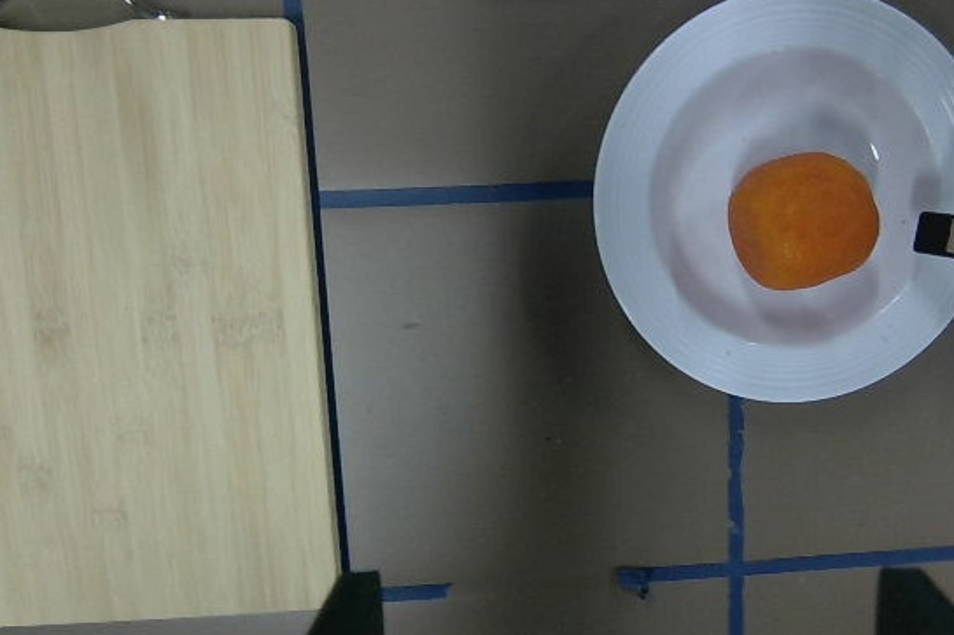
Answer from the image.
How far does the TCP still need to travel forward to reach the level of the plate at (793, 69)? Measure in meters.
0.296 meters.
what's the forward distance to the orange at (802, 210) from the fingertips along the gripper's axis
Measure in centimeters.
25.1 centimeters.
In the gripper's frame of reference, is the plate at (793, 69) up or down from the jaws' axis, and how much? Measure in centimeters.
Up by 15.0 centimeters.
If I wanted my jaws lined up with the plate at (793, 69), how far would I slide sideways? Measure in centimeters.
Right by 11.1 centimeters.
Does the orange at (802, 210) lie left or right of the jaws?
Right.
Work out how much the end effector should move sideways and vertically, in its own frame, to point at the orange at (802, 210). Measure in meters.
Right by 0.105 meters and up by 0.074 meters.
